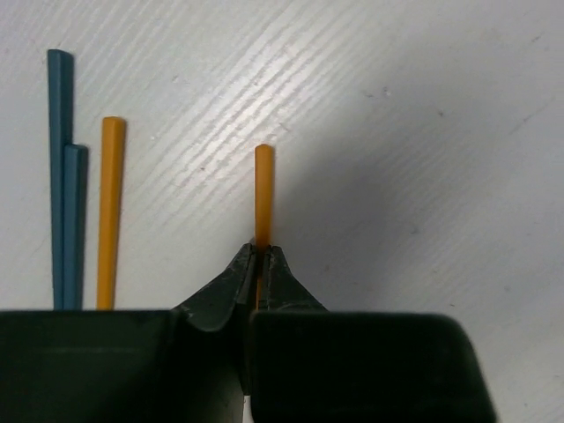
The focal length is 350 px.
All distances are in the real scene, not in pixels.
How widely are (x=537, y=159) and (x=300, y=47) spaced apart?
10.2cm

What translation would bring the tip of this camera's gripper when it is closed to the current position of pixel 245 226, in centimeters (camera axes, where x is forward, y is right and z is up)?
(-0.2, -0.7, 1.2)

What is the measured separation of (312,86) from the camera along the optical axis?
0.436ft

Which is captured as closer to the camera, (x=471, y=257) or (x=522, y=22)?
(x=522, y=22)

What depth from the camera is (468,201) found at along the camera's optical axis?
0.139m

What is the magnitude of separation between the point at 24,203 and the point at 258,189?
105 mm

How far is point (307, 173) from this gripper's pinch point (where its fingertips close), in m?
0.039

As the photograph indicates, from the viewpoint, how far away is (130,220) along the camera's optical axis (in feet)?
0.494

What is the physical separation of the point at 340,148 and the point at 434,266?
64mm

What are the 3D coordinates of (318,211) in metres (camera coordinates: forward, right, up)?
(0.144, 0.018, 0.002)

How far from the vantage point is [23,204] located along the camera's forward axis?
0.499 feet

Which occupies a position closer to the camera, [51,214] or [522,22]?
[522,22]

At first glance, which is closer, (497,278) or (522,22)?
(522,22)

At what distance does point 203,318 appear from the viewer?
2.87 inches

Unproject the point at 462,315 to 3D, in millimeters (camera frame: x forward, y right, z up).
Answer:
(151, 82, -44)

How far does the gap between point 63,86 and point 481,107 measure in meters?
0.163

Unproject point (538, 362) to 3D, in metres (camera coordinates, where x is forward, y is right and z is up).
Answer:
(0.153, 0.118, -0.066)

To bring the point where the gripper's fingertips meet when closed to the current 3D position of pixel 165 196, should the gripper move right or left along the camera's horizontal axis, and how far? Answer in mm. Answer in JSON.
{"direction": "left", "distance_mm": 41}

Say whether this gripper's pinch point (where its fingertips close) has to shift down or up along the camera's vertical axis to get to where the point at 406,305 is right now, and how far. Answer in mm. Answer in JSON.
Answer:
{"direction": "down", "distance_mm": 23}

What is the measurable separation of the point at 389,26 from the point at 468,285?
10.9 cm

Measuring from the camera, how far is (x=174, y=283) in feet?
0.512

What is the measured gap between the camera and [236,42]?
0.131 meters

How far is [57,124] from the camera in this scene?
0.458 feet

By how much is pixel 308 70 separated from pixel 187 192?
0.227 feet

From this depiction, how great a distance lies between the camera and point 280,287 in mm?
96
